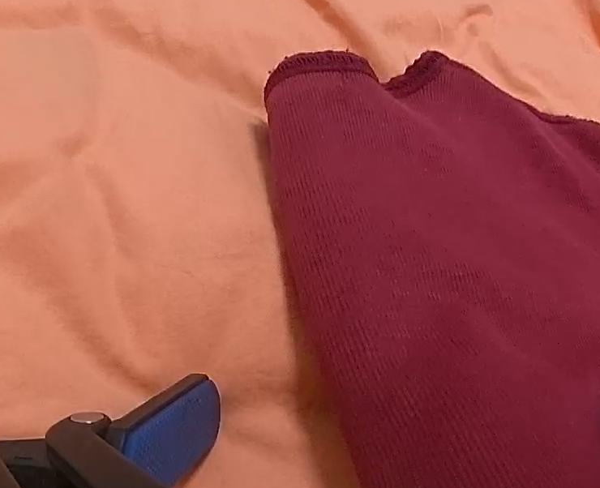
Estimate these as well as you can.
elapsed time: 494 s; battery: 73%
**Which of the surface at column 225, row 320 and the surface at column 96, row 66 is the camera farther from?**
The surface at column 96, row 66.

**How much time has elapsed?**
The elapsed time is 494 seconds.

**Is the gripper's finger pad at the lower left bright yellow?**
No, the gripper's finger pad is blue.

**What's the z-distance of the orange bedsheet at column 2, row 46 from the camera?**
Around 0.193 metres.

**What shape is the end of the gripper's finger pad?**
Flat with rounded corners

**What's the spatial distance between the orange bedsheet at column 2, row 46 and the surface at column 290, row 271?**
Around 0.134 metres.

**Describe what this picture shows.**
A dark red piece of ribbed fabric with stitched edges lies on a wrinkled orange sheet, with part of a black and blue gripper at the lower left.

